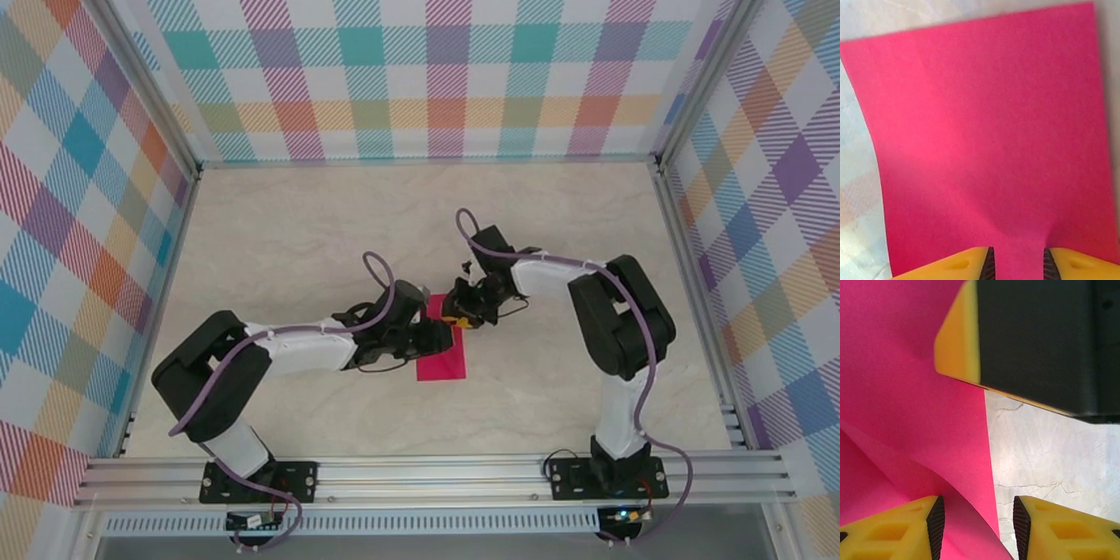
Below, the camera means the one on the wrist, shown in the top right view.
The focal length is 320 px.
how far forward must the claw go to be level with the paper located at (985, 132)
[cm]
roughly 0.9 centimeters
